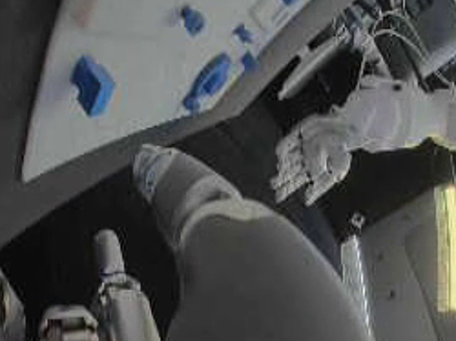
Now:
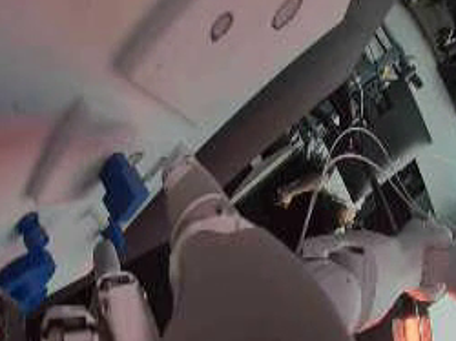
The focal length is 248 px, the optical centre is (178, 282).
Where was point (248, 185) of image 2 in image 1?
[298, 76]
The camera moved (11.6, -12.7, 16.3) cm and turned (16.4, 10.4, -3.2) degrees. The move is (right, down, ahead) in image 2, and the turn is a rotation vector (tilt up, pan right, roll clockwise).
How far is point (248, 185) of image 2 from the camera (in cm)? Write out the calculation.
Same point in image 1: (298, 76)
Lens distortion: too large to triangulate
Estimated depth ≈ 154.8 cm
